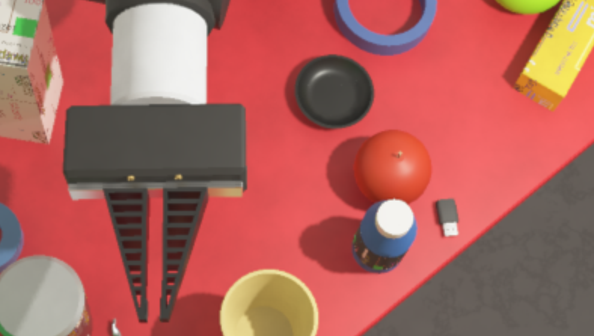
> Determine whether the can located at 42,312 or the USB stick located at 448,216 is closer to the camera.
can
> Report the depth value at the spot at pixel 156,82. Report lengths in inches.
36.1
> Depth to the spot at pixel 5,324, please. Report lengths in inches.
39.2
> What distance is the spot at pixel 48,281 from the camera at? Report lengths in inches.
39.7
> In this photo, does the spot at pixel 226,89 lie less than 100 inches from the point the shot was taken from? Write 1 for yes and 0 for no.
1
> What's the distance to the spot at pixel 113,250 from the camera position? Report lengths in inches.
44.6
